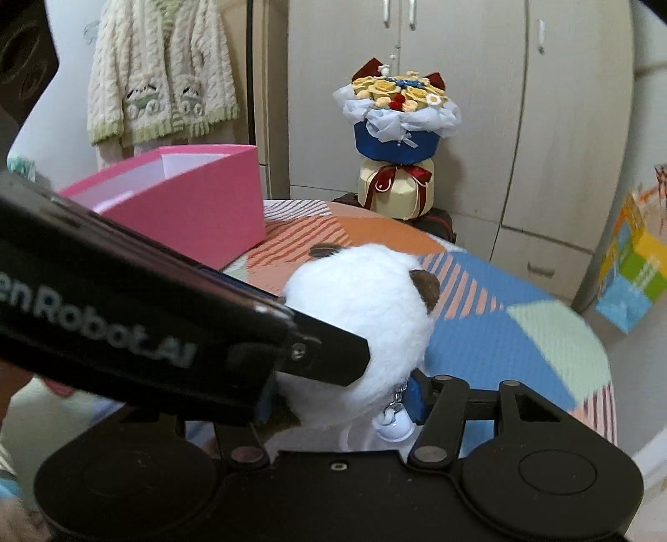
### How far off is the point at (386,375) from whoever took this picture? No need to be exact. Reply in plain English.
Seen from the camera, the point at (386,375) lies at a depth of 0.11 m.

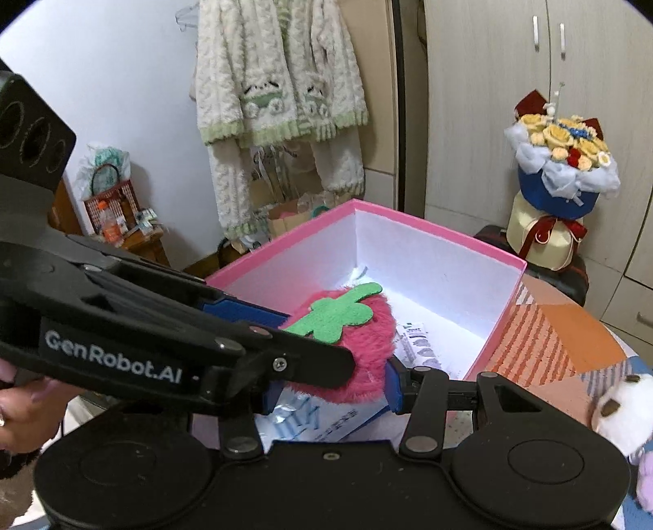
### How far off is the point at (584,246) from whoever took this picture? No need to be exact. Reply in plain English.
Seen from the camera, the point at (584,246) lies at a depth of 0.64 m.

